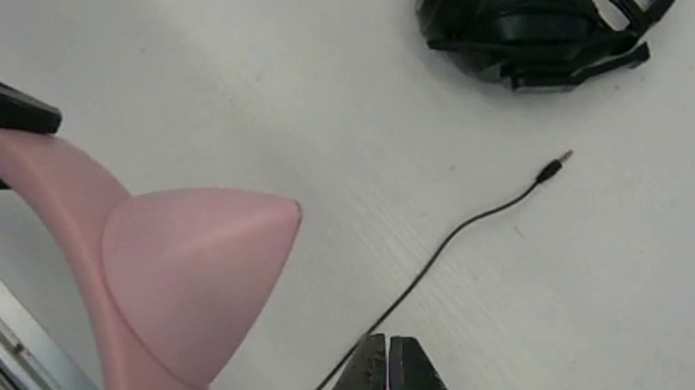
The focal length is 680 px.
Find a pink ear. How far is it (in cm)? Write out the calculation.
Location: (196, 259)
Opposite edges: (106, 226), (262, 304)
Span in the image = sqrt((262 - 106)**2 + (304 - 226)**2) = 174 px
True span ~ 4.3 cm
Distance from the camera = focal length * true span / span in the image = 680 * 4.3 / 174 = 16.8 cm
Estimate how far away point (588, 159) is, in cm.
47.4
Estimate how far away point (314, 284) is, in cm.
44.2
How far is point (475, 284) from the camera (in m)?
0.46
